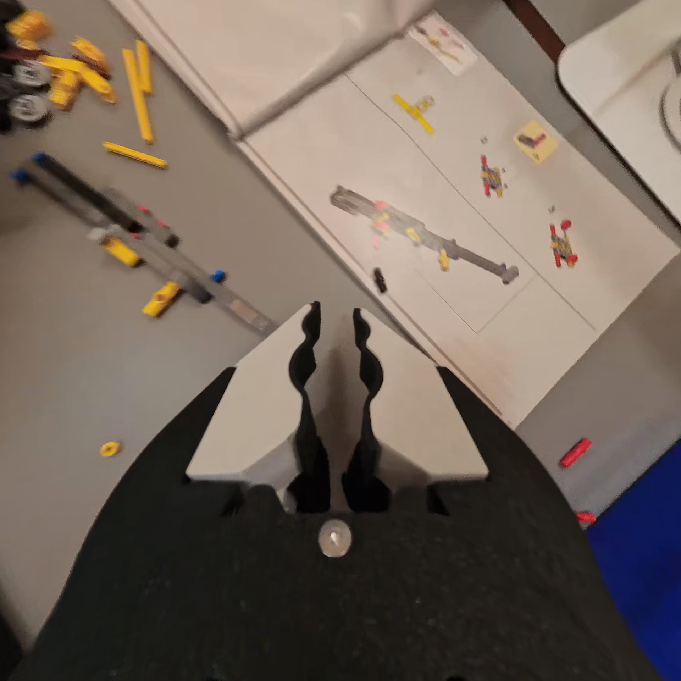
In camera coordinates, the point at (168, 371) has a depth of 17 cm.
Between the point at (413, 99) and the point at (124, 347), the distance is 26 cm.
In the real scene, the point at (187, 172) and the point at (661, 541) are separated by 35 cm, point to point.
The vector from the point at (490, 161) to the point at (225, 247) has a length of 20 cm.
From the look of it, the point at (413, 99) is 21 cm from the camera.
The point at (661, 541) is at a depth of 15 cm.
